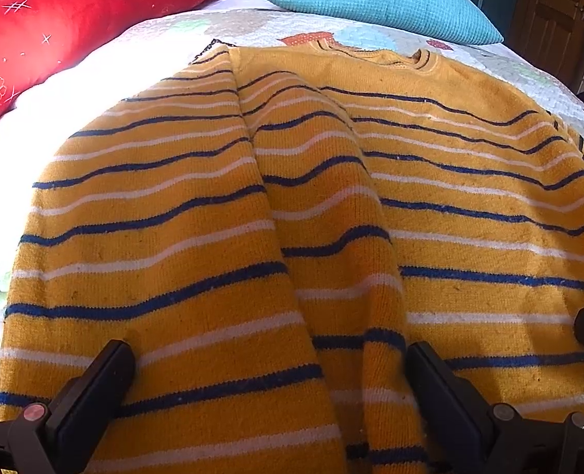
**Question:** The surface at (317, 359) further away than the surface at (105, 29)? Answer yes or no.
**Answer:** no

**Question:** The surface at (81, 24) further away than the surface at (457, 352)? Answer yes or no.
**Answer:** yes

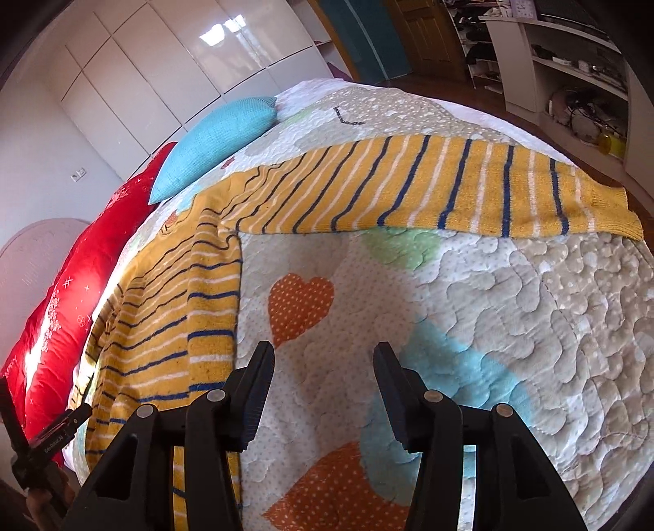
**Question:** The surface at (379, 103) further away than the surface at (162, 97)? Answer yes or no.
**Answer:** no

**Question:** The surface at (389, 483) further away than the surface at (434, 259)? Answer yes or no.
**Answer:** no

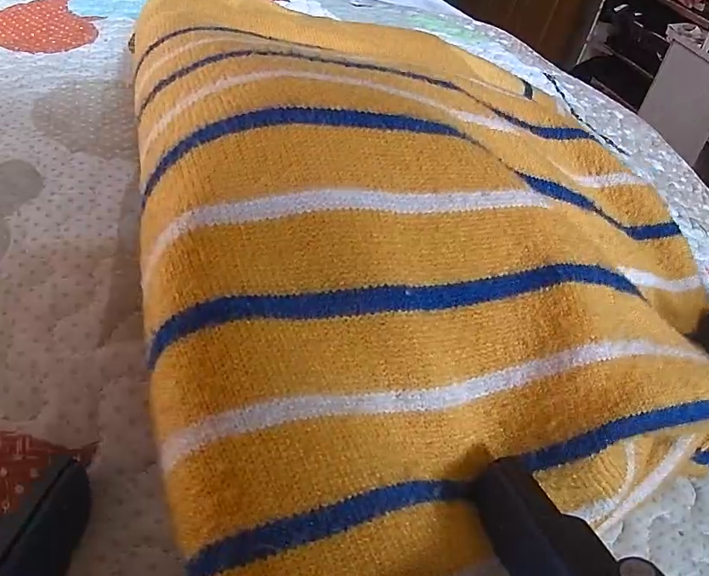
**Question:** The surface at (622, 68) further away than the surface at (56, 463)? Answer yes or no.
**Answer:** yes

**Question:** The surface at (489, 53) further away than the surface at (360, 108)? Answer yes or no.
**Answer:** yes

